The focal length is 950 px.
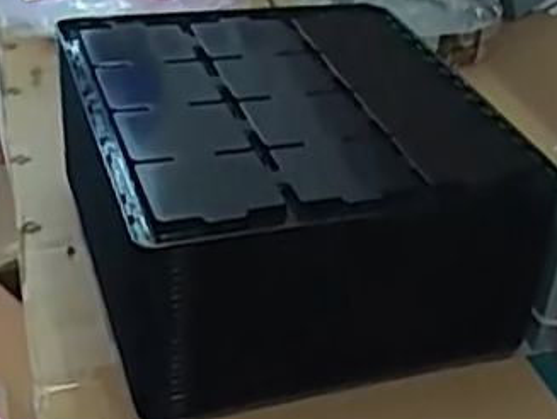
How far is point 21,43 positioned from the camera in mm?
1245

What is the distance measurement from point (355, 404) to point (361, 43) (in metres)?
0.37

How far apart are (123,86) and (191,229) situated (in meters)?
0.23

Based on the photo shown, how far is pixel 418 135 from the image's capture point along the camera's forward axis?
31.35 inches

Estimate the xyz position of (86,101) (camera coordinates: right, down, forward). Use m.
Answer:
(-0.158, -0.089, 0.796)

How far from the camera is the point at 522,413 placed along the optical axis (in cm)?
79.4

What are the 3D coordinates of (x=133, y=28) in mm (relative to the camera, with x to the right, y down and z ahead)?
(-139, -175, 928)

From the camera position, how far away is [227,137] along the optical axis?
2.500 feet

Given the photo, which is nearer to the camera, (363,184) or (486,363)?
(363,184)

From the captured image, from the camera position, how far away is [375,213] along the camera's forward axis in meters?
0.69

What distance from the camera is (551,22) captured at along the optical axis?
60.87 inches

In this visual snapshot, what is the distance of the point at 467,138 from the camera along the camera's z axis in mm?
807

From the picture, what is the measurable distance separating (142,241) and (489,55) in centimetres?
89.5

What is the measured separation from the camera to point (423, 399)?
794 millimetres

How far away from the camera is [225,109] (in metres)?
0.80

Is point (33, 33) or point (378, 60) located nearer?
point (378, 60)

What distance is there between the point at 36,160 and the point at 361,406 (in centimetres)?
47.3

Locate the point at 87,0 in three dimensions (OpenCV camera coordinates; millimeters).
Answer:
(-250, -275, 1272)

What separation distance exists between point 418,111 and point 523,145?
0.316 feet

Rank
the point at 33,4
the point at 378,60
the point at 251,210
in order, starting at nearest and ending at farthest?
the point at 251,210 < the point at 378,60 < the point at 33,4

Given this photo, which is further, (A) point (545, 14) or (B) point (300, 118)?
(A) point (545, 14)

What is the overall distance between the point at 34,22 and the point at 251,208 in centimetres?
68.0

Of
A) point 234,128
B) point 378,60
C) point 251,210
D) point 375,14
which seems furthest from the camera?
point 375,14
